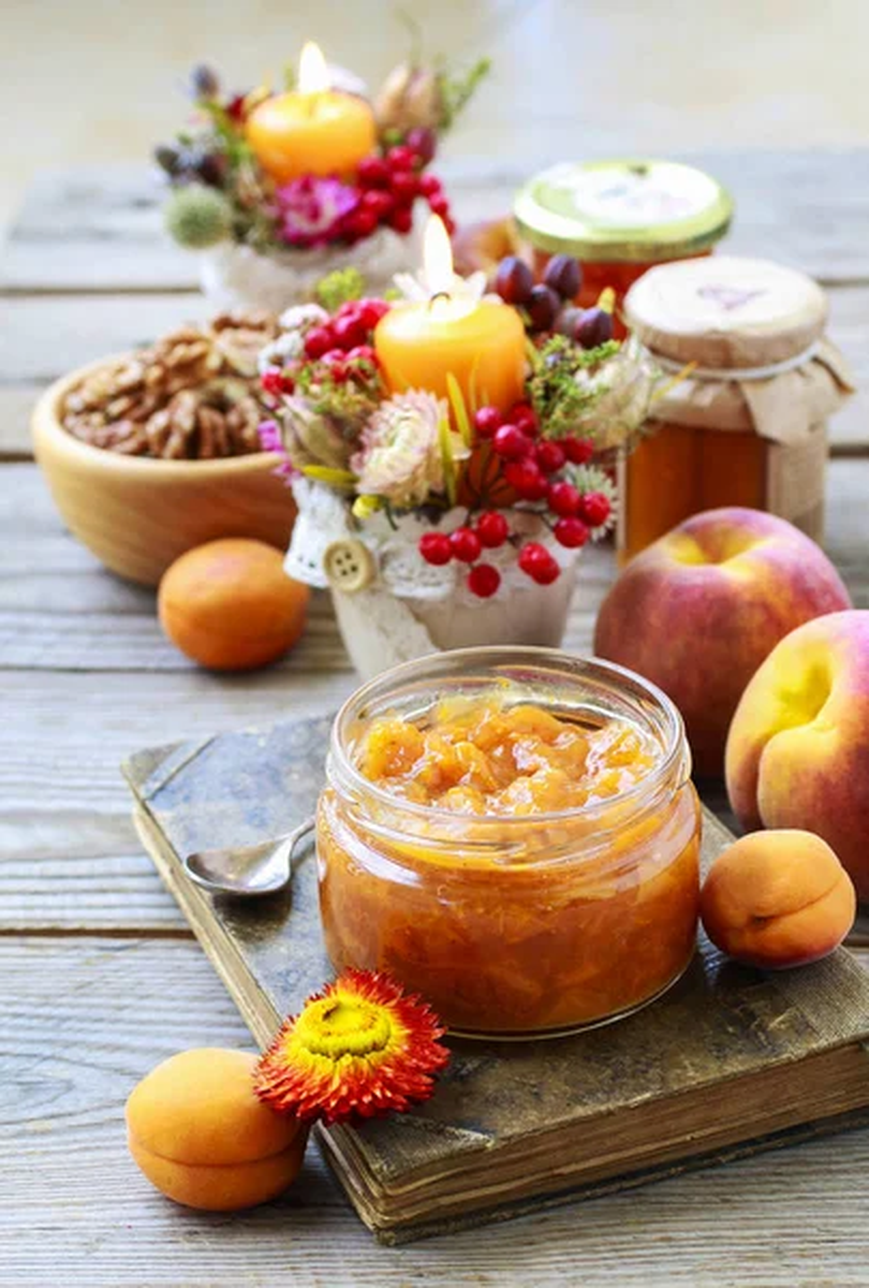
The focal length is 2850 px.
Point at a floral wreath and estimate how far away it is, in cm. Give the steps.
Pixel: (458, 436)
Edges: (269, 415), (629, 441)
Size in pixels = sqrt((629 - 269)**2 + (441 - 415)**2) = 361 px
True size ~ 11.2 cm
Distance from the camera = focal length * true size / size in pixels = 2850 * 11.2 / 361 = 88.4 cm
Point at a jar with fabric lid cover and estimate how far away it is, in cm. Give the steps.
Pixel: (730, 396)
Edges: (713, 507), (754, 260)
Size in pixels = sqrt((754 - 713)**2 + (507 - 260)**2) = 250 px
True size ~ 8.4 cm
Distance from the camera = focal length * true size / size in pixels = 2850 * 8.4 / 250 = 95.8 cm
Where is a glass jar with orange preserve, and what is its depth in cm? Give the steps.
Pixel: (511, 838)
Edges: (357, 692), (661, 992)
Size in pixels = sqrt((661 - 357)**2 + (992 - 692)**2) = 427 px
True size ~ 11.4 cm
Distance from the camera = focal length * true size / size in pixels = 2850 * 11.4 / 427 = 76.1 cm
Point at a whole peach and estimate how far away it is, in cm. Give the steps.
Pixel: (715, 612)
Edges: (653, 681), (792, 527)
Size in pixels = sqrt((792 - 653)**2 + (681 - 527)**2) = 207 px
True size ~ 6.5 cm
Distance from the camera = focal length * true size / size in pixels = 2850 * 6.5 / 207 = 89.5 cm
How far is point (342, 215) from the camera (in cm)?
108.9
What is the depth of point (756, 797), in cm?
84.1
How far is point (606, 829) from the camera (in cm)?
74.8
